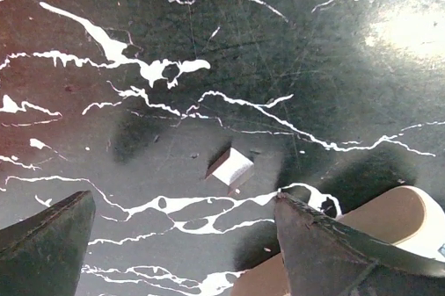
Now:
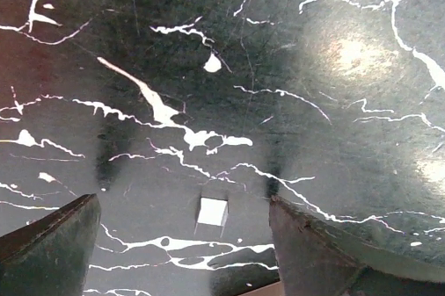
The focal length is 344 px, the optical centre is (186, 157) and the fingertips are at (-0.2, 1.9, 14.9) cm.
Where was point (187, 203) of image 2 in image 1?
[168, 152]
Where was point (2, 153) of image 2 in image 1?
out of view
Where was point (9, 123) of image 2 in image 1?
out of view
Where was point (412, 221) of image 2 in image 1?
[440, 137]
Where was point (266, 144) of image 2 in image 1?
[224, 63]
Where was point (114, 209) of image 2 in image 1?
[104, 169]
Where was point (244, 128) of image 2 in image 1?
[195, 48]
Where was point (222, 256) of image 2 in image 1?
[226, 214]
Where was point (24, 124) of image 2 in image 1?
[4, 89]
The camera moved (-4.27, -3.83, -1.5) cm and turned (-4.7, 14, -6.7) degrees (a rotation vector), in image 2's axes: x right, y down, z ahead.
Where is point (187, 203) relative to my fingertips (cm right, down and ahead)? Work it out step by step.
Same point in image 1: (168, 152)
Lens distortion: small
Without the rotation = (168, 152) rotated by (4.7, -14, 6.7) degrees = (83, 115)
Shift in x = 83 - 187 = -104 px
Pixels from centre = 83 - 186 = -103 px
Depth = (focal length × move right - pixels from centre × move ahead) / shift = (344 × (-4.27) - (-103) × (-1.5)) / (-104) = (-1468.88 - 154.5) / (-104) = -1623.38 / (-104) = 15.6 cm
Right of the camera = (x - centre x) × depth / focal length = (187 - 186) × 15.6 / 344 = 0.0 cm
Down from the camera = (y - centre y) × depth / focal length = (203 - 157) × 15.6 / 344 = 2.1 cm
Offset = (right, down, depth) - fingertips = (0.0, 2.1, 15.6) - (-0.2, 1.9, 14.9) = (0.2, 0.2, 0.7) cm
Between the fingers? yes
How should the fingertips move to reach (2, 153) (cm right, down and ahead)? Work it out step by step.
Same point in image 1: out of view, so can't triangulate
Depth by eye ≈ 14.7 cm
Right of the camera = (x - centre x) × depth / focal length = (2 - 186) × 14.7 / 344 = -7.9 cm
Down from the camera = (y - centre y) × depth / focal length = (153 - 157) × 14.7 / 344 = -0.2 cm
Offset = (right, down, depth) - fingertips = (-7.9, -0.2, 14.7) - (-0.2, 1.9, 14.9) = (-7.7, -2.1, -0.2) cm
Between the fingers? no
